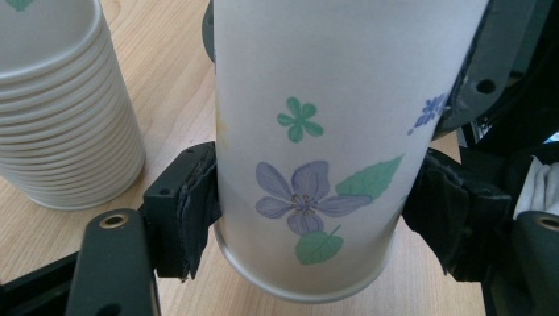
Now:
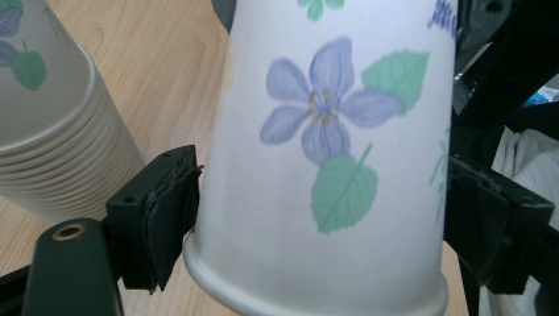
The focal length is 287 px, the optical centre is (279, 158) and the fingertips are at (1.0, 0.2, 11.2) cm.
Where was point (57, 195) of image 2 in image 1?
[46, 155]
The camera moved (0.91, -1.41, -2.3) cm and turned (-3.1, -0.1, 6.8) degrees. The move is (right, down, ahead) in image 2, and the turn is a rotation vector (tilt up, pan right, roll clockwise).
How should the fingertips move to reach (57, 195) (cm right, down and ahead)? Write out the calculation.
Match in image 1: (46, 155)
Lens distortion: small
With the camera's turn undone = (46, 155) rotated by (3.1, 0.1, -6.8) degrees = (47, 167)
Shift in y = 167 - 195 = -28 px
Pixels from centre = 167 - 158 = 9 px
Depth = (focal length * move down - pixels from centre * move ahead) / shift = (287 * (-1.41) - 9 * (-2.3)) / (-28) = (-404.67 - (-20.7)) / (-28) = -383.97 / (-28) = 13.7 cm
Right of the camera = (x - centre x) * depth / focal length = (57 - 279) * 13.7 / 287 = -10.6 cm
Down from the camera = (y - centre y) * depth / focal length = (195 - 158) * 13.7 / 287 = 1.8 cm
Offset = (right, down, depth) - fingertips = (-10.6, 1.8, 13.7) - (1.0, 0.2, 11.2) = (-11.6, 1.6, 2.5) cm
Between the fingers? no
